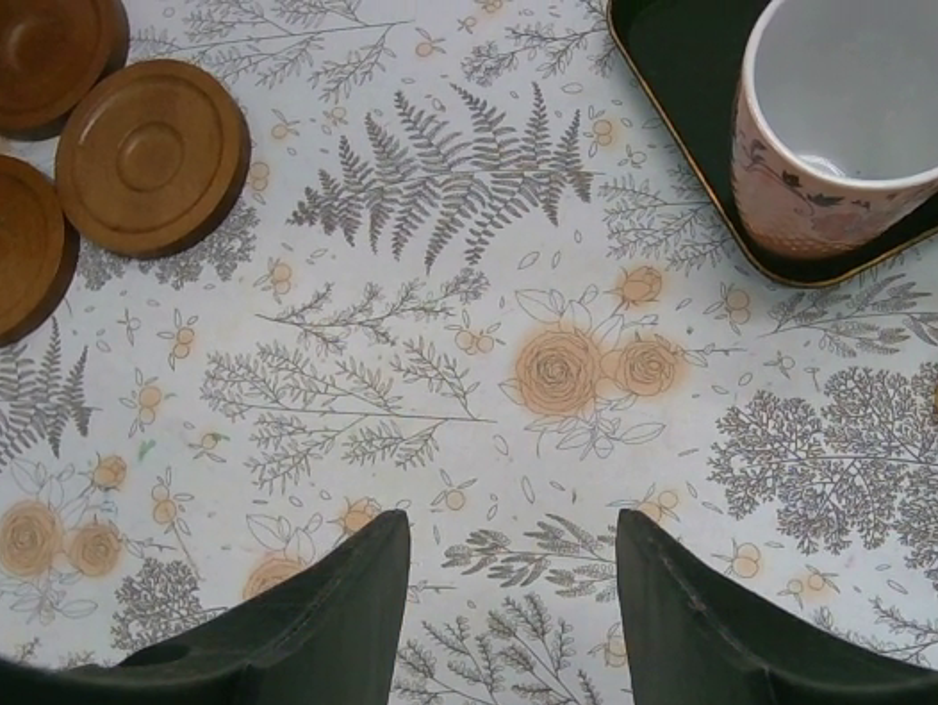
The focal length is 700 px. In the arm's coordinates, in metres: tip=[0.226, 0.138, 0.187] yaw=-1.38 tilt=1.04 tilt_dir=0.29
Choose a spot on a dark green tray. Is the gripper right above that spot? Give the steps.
Dark green tray: at (682, 45)
Spot straight below the gripper: (580, 539)
Offset right in the image: about 0.055 m
Offset up in the image: about 0.237 m
Image right, in the arm's axes = (cos(yaw), sin(yaw)) = (cos(-1.38), sin(-1.38)) = (0.190, -0.982)
Image up, in the arm's axes = (-sin(yaw), cos(yaw)) = (0.982, 0.190)
Move = offset right * image right + offset up * image up = 0.055 * (0.190, -0.982) + 0.237 * (0.982, 0.190) = (0.243, -0.009) m
Target = tip + move = (0.226, 0.138) + (0.243, -0.009) = (0.469, 0.129) m
Distance to move = sqrt(0.243^2 + (-0.009)^2) = 0.243 m
Lined up (within 0.02 m)? 0.243 >= 0.02, so no
